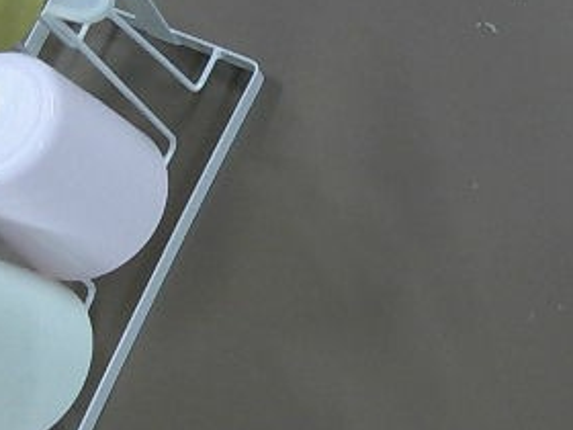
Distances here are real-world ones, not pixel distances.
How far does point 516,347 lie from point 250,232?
150mm

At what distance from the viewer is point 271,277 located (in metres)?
0.497

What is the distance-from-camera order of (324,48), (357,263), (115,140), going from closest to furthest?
(115,140)
(357,263)
(324,48)

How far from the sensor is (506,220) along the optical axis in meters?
0.483

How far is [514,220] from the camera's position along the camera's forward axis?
48.2cm

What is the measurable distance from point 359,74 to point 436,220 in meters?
0.094

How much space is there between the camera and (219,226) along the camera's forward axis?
511 millimetres

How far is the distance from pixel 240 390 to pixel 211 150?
0.428 ft

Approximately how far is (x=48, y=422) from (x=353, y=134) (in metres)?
0.215

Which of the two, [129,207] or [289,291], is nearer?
[129,207]

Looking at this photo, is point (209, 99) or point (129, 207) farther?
point (209, 99)

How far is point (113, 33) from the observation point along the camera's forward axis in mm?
553

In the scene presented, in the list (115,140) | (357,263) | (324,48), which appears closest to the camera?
(115,140)

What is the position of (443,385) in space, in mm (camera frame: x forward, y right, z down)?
(465, 77, 84)

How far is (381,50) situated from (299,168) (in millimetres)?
81

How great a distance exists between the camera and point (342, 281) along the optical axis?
1.606 ft

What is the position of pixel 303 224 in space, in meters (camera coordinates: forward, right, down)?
(0.503, 0.009, 0.005)

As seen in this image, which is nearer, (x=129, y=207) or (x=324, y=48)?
(x=129, y=207)

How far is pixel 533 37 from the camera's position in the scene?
0.509 metres

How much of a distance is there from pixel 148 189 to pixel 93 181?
0.112ft

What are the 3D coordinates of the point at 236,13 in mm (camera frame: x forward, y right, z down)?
(546, -28, -115)

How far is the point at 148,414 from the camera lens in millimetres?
489

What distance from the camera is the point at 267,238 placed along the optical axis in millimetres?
504
